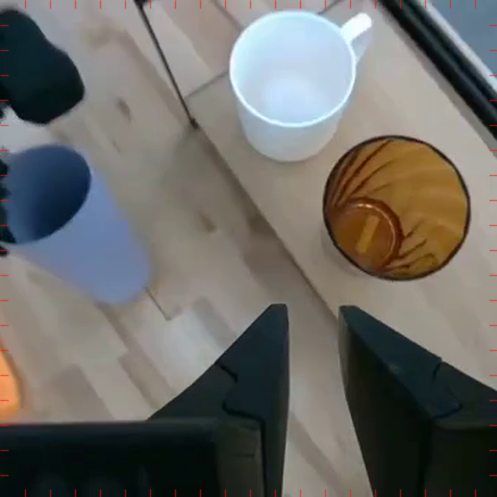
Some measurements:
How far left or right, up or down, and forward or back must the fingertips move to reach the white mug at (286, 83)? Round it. left: 1 cm, up: 5 cm and forward: 31 cm
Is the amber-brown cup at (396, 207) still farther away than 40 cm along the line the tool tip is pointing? no
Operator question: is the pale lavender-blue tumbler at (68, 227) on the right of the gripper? no
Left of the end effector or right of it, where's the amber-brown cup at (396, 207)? right
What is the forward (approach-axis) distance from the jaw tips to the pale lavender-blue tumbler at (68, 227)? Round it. 16 cm
